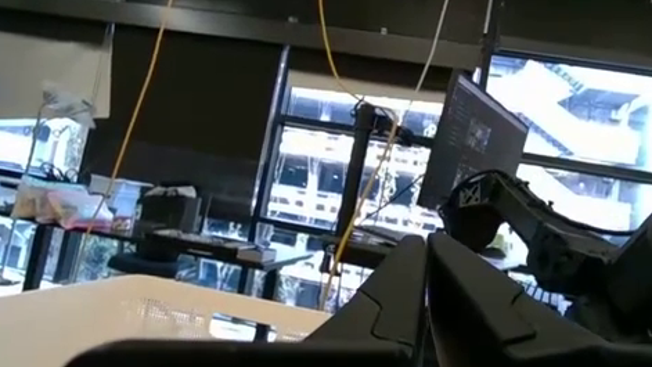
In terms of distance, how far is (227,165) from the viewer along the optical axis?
11.369 feet

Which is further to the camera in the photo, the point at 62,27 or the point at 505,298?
the point at 62,27

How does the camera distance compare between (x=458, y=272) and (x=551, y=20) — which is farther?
(x=551, y=20)

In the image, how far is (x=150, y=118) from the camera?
359.2 centimetres

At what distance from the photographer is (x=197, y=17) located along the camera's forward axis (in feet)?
11.923

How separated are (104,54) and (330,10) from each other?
1815 mm

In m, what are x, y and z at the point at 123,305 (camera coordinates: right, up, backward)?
(-0.227, -0.138, -0.534)

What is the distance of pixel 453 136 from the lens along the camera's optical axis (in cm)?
116.5

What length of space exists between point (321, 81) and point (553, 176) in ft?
6.245

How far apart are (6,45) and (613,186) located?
16.009ft

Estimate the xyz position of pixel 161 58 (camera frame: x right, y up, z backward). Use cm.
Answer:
(-128.0, 97.9, -364.2)

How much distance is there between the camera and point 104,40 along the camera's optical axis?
371.2 cm

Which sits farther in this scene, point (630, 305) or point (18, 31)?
point (18, 31)

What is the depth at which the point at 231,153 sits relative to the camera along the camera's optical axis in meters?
3.472

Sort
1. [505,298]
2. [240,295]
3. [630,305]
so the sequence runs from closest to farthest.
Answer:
[505,298] → [630,305] → [240,295]

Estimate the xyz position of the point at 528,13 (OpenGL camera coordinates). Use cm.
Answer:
(153.7, 129.7, -323.2)

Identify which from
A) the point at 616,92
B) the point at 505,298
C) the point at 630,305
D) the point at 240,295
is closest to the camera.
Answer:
the point at 505,298

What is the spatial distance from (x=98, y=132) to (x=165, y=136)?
1.740 feet

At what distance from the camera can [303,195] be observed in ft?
11.231

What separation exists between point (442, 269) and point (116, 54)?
13.486ft

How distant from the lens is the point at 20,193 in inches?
90.17

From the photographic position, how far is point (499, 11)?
128.57 inches

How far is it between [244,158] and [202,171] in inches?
12.88
